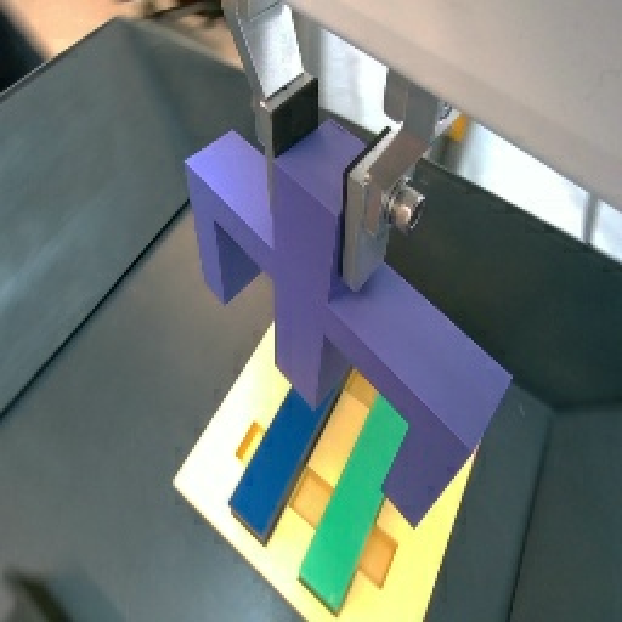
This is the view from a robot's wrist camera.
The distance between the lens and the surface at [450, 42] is 6.7 cm.
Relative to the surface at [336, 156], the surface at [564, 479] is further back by 24.3 cm.
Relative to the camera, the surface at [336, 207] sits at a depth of 12.2 cm.
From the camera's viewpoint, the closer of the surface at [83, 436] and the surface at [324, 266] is the surface at [324, 266].
